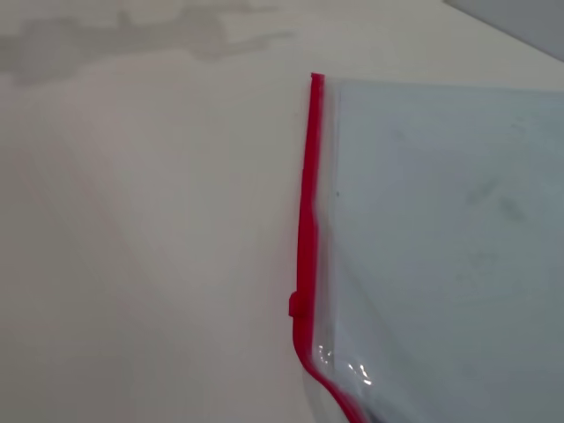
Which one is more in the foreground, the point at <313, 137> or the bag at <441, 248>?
bag at <441, 248>

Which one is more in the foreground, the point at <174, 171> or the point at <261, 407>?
point at <261, 407>

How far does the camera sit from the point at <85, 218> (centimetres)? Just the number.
28.7

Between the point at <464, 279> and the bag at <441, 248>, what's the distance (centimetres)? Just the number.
2.1

